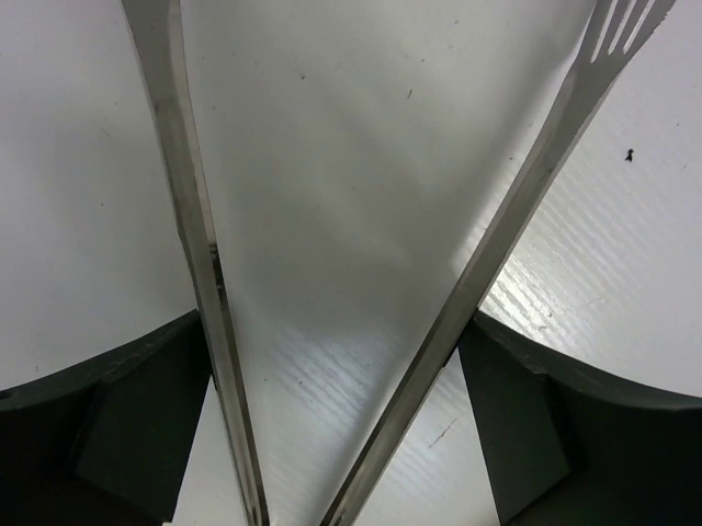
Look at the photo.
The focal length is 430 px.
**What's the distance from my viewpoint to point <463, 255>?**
14.7 cm

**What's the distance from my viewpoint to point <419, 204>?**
14.2 cm

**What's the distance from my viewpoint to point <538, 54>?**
13.0 cm

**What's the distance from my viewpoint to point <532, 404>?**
8.8 cm

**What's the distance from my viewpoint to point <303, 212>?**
14.3 cm

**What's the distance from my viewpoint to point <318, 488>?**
17.3 cm

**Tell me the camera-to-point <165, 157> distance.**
13.7 cm

